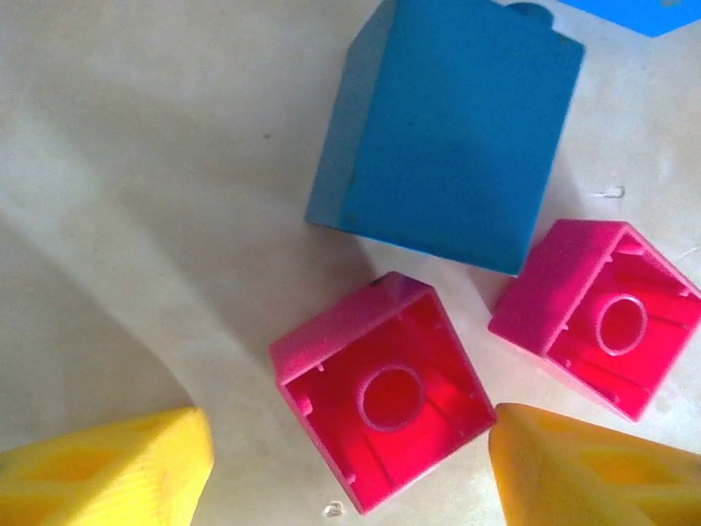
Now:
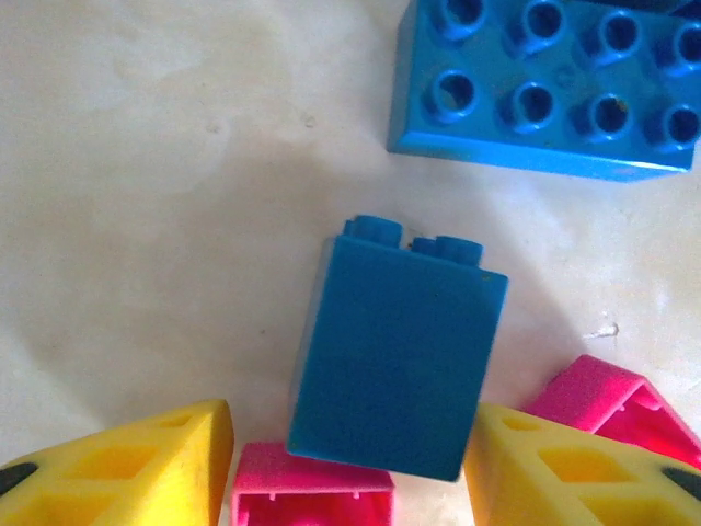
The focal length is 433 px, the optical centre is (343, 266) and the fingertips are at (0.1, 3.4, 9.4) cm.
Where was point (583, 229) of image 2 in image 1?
[607, 81]
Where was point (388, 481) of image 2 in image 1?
[427, 286]
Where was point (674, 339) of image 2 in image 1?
[672, 208]
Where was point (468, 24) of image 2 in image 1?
out of view
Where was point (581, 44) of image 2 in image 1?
out of view
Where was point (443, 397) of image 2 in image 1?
[508, 175]
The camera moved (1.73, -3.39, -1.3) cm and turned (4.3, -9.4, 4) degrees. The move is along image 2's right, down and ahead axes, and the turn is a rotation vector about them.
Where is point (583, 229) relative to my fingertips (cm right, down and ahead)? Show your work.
In image 1: (607, 81)
Lens distortion: small
Corrected for the turn = (607, 81) rotated by (-4.3, 9.4, -4) degrees = (691, 77)
Parallax in y = 77 − 229 = -152 px
Pixels from centre = 77 − 266 = -189 px
Depth = (focal length × move down − pixels from centre × move ahead) / parallax = (433 × (-3.39) − (-189) × (-1.3)) / (-152) = (-1467.87 − 245.7) / (-152) = -1713.57 / (-152) = 11.3 cm
Right of the camera = (x − centre x) × depth / focal length = (583 − 343) × 11.3 / 433 = 6.3 cm
Down from the camera = (y − centre y) × depth / focal length = (229 − 266) × 11.3 / 433 = -1.0 cm
Offset = (right, down, depth) − fingertips = (6.3, -1.0, 11.3) − (0.1, 3.4, 9.4) = (6.2, -4.4, 1.9) cm
If I closed now, would that point be between the fingertips? no
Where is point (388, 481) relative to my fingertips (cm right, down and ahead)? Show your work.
In image 1: (427, 286)
Lens distortion: small
Corrected for the turn = (427, 286) rotated by (-4.3, 9.4, -4) degrees = (507, 312)
Parallax in y = 312 − 481 = -169 px
Pixels from centre = 312 − 266 = 46 px
Depth = (focal length × move down − pixels from centre × move ahead) / parallax = (433 × (-3.39) − 46 × (-1.3)) / (-169) = (-1467.87 − (-59.8)) / (-169) = -1408.07 / (-169) = 8.3 cm
Right of the camera = (x − centre x) × depth / focal length = (388 − 343) × 8.3 / 433 = 0.9 cm
Down from the camera = (y − centre y) × depth / focal length = (481 − 266) × 8.3 / 433 = 4.1 cm
Offset = (right, down, depth) − fingertips = (0.9, 4.1, 8.3) − (0.1, 3.4, 9.4) = (0.8, 0.7, -1.1) cm
If I closed now, would that point be between the fingertips? yes
